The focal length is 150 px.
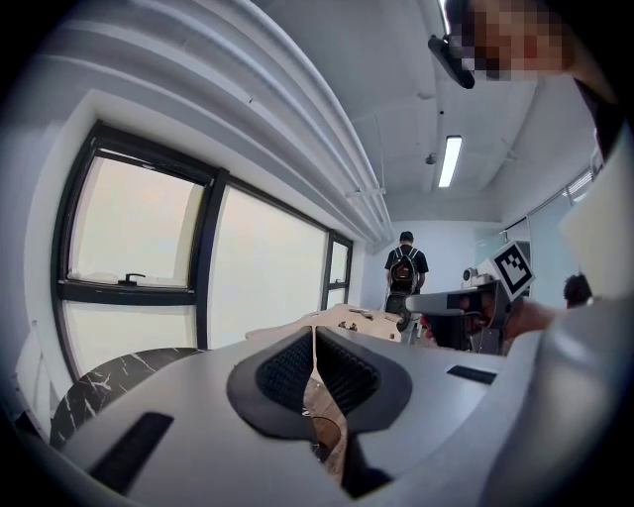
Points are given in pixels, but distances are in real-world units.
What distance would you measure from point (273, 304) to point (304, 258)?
0.661 metres

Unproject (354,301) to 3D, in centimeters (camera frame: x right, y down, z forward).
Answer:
(74.6, 93.2, 271.2)

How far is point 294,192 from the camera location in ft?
3.922

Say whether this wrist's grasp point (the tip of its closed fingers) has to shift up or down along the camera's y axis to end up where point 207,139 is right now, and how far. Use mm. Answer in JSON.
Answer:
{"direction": "up", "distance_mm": 659}

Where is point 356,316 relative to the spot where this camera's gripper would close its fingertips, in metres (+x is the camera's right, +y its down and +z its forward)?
(0.394, 0.570, 1.253)

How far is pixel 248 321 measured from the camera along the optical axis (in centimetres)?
117.8

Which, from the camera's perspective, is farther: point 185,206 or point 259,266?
point 259,266

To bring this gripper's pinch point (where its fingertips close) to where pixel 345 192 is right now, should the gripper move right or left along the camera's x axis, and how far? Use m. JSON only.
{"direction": "right", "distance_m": 0.315}

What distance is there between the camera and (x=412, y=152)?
2.088m

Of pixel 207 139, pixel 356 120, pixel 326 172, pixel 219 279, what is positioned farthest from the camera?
pixel 356 120

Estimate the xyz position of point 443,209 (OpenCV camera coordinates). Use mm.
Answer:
(3119, -1052, 2899)

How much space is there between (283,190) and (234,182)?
399 millimetres

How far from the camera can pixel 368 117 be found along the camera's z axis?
153.1 cm

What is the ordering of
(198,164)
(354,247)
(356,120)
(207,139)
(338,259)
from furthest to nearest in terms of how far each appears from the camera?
1. (354,247)
2. (338,259)
3. (356,120)
4. (198,164)
5. (207,139)

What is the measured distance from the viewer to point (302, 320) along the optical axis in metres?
1.131

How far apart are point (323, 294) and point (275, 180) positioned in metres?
1.642

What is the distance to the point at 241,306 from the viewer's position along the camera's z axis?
1.133 m

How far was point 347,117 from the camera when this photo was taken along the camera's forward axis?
68.3cm

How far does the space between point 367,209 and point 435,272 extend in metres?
2.409

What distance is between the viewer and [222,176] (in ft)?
2.879

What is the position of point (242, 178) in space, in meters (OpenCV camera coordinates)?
(-0.564, -0.576, 1.027)

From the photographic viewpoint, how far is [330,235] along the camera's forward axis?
2.221 m

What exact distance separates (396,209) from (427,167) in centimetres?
131.3

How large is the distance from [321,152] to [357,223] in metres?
1.536

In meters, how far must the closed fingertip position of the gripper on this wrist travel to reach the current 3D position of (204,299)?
1.029

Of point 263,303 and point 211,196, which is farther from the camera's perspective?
point 263,303

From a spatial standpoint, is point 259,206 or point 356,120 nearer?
point 259,206
